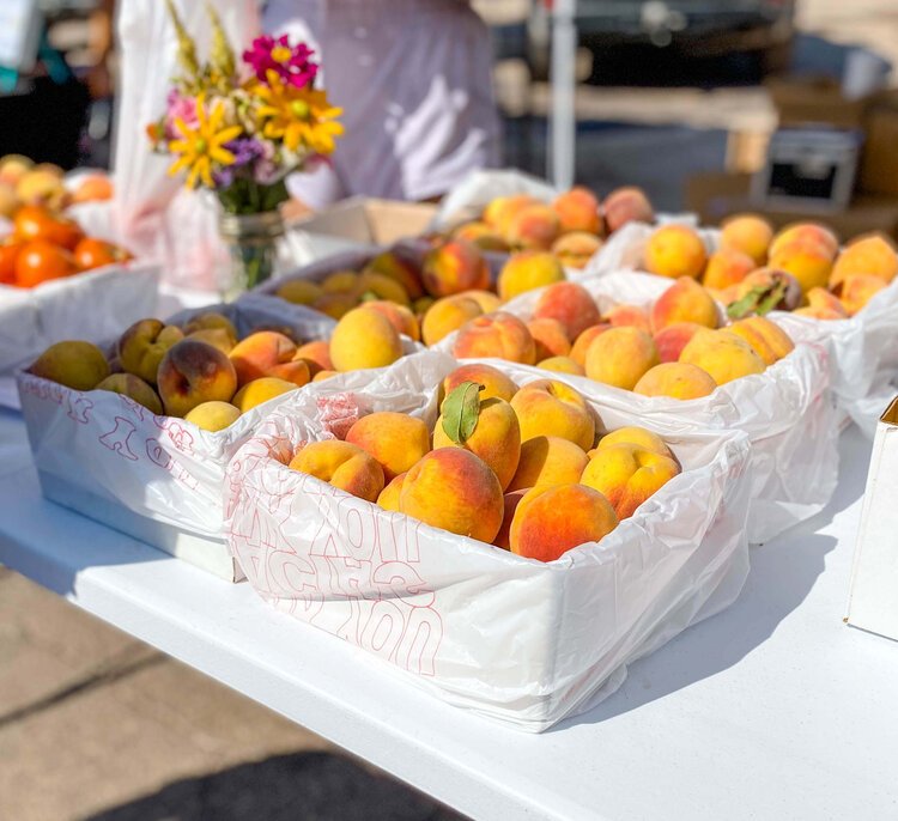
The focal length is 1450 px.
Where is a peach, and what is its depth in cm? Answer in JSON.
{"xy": [559, 521], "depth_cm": 89.9}
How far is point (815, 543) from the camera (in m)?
1.06
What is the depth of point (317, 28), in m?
1.96
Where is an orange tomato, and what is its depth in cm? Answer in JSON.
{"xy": [46, 226], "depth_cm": 152.6}
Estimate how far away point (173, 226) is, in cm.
170.2
